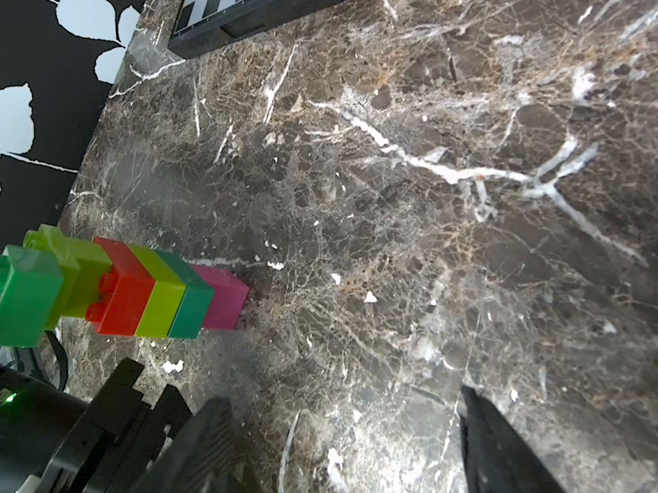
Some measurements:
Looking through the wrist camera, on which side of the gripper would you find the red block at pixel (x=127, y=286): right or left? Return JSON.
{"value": "left"}
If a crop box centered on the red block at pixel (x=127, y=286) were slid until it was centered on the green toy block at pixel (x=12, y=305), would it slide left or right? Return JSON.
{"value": "left"}
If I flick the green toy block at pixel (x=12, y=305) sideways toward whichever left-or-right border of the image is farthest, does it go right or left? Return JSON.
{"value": "right"}
